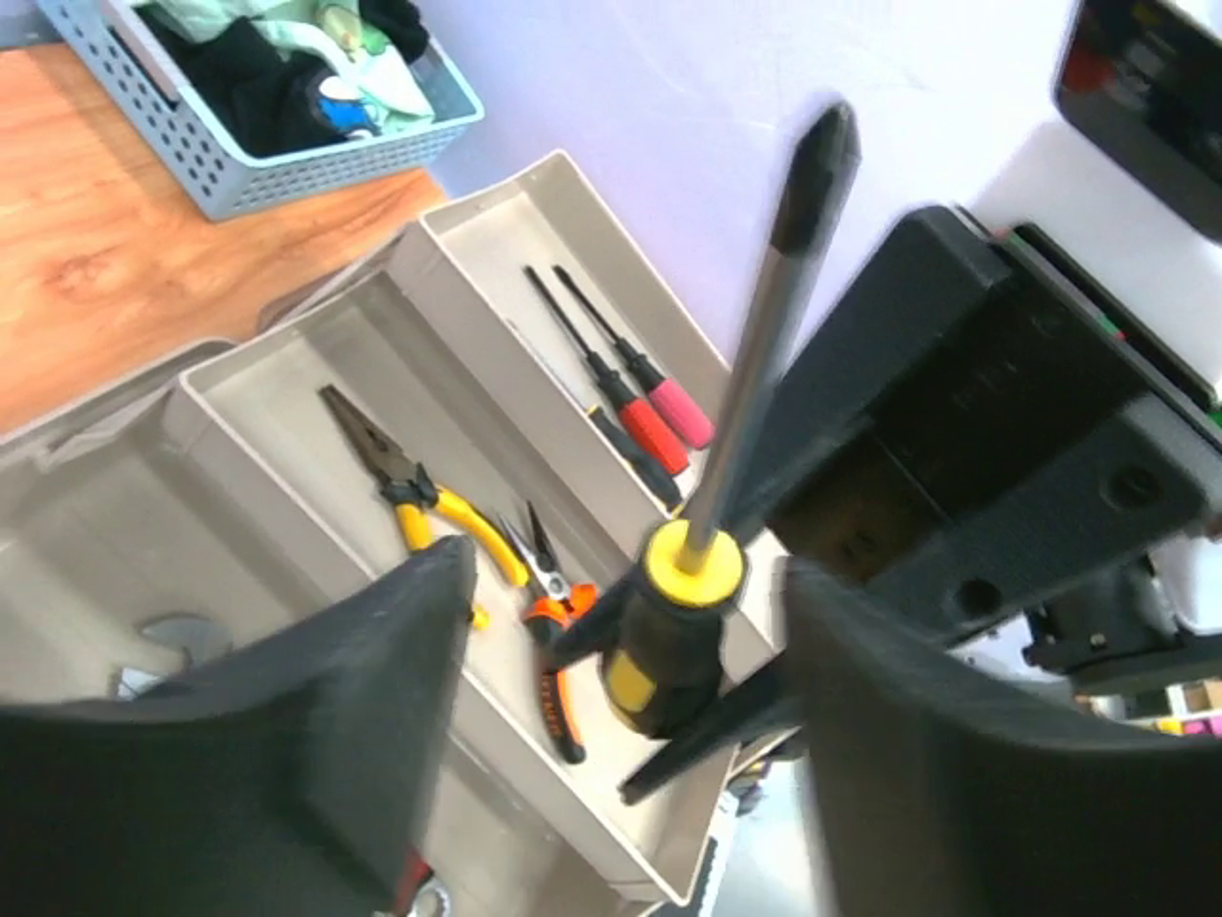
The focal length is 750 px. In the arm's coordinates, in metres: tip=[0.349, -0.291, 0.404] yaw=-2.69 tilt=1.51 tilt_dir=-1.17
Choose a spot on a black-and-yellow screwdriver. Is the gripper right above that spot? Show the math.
Black-and-yellow screwdriver: pixel (663, 677)
Where the gripper would land: (151, 812)
Gap right in the image ~ 0.005 m
Gap up in the image ~ -0.025 m (as if seen from straight overhead; perspective puts the point's pixel above the landing spot)
Image right, in the arm's axes = (cos(yaw), sin(yaw)) = (cos(-2.69), sin(-2.69)) = (-0.900, -0.436)
Image up, in the arm's axes = (-sin(yaw), cos(yaw)) = (0.436, -0.900)
Move = gap right * image right + gap up * image up = 0.005 * (-0.900, -0.436) + (-0.025) * (0.436, -0.900) = (-0.015, 0.020) m
Target = tip + move = (0.349, -0.291) + (-0.015, 0.020) = (0.334, -0.271) m
Distance to move = sqrt((-0.015)**2 + 0.020**2) = 0.025 m
Lined up (within 0.02 m)? 0.025 >= 0.02, so no
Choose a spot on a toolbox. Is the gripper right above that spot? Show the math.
Toolbox: pixel (264, 526)
Where the gripper would land: (151, 812)
Gap right in the image ~ -0.017 m (as if seen from straight overhead; perspective puts the point's pixel right of the landing spot)
Gap up in the image ~ 0.115 m
Image right, in the arm's axes = (cos(yaw), sin(yaw)) = (cos(-2.69), sin(-2.69)) = (-0.900, -0.436)
Image up, in the arm's axes = (-sin(yaw), cos(yaw)) = (0.436, -0.900)
Move = gap right * image right + gap up * image up = -0.017 * (-0.900, -0.436) + 0.115 * (0.436, -0.900) = (0.065, -0.096) m
Target = tip + move = (0.349, -0.291) + (0.065, -0.096) = (0.414, -0.387) m
Distance to move = sqrt(0.065**2 + (-0.096)**2) = 0.116 m
Lined up (within 0.02 m)? 0.116 >= 0.02, so no
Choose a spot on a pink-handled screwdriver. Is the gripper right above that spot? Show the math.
Pink-handled screwdriver: pixel (669, 396)
Where the gripper would land: (151, 812)
Gap right in the image ~ 0.191 m
Gap up in the image ~ 0.271 m
Image right, in the arm's axes = (cos(yaw), sin(yaw)) = (cos(-2.69), sin(-2.69)) = (-0.900, -0.436)
Image up, in the arm's axes = (-sin(yaw), cos(yaw)) = (0.436, -0.900)
Move = gap right * image right + gap up * image up = 0.191 * (-0.900, -0.436) + 0.271 * (0.436, -0.900) = (-0.054, -0.327) m
Target = tip + move = (0.349, -0.291) + (-0.054, -0.327) = (0.295, -0.618) m
Distance to move = sqrt((-0.054)**2 + (-0.327)**2) = 0.331 m
Lined up (within 0.02 m)? 0.331 >= 0.02, so no
